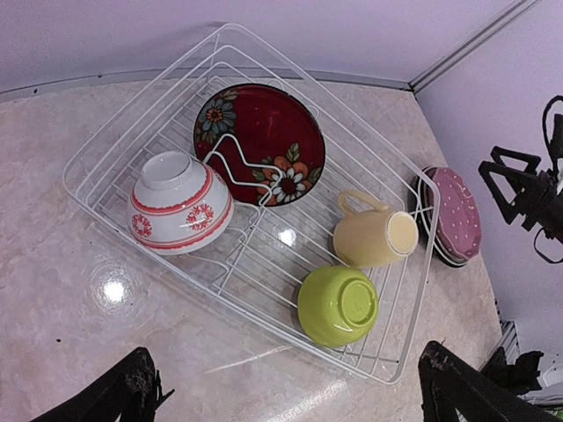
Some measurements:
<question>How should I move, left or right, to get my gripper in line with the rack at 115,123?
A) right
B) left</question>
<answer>B</answer>
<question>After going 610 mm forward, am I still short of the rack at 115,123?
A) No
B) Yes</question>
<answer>A</answer>
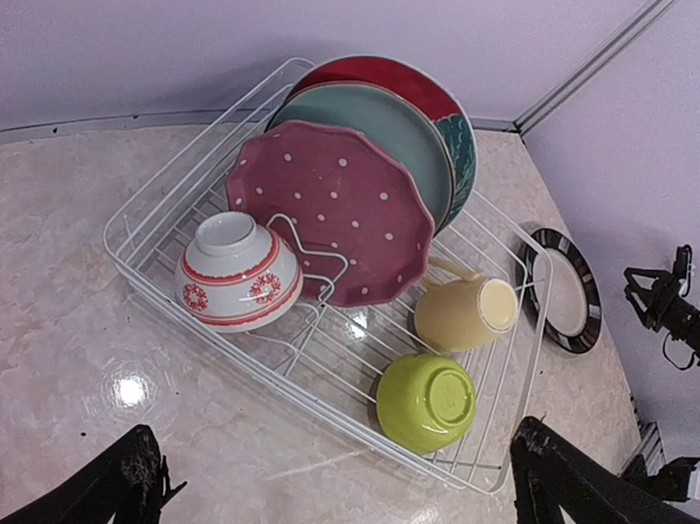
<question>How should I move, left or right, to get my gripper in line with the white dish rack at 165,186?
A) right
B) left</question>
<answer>B</answer>
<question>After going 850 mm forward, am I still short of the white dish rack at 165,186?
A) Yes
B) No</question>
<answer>B</answer>
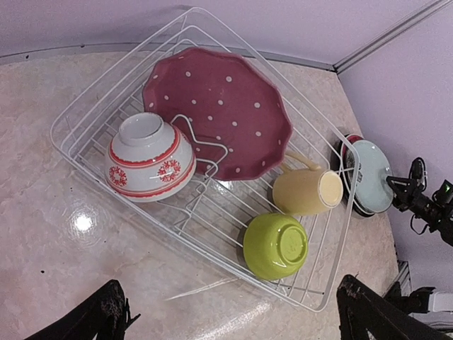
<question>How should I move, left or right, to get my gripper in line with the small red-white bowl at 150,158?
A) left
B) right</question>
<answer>A</answer>
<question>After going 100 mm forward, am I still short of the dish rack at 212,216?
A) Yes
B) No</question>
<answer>A</answer>
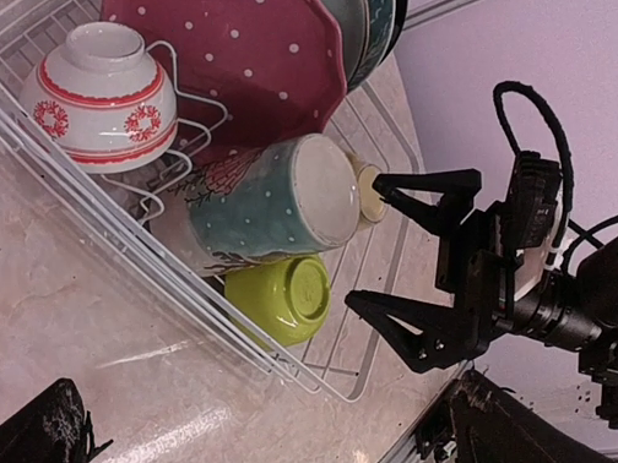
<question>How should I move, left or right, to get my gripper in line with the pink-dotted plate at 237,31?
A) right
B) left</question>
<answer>B</answer>
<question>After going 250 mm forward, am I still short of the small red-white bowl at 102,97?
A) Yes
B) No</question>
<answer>B</answer>
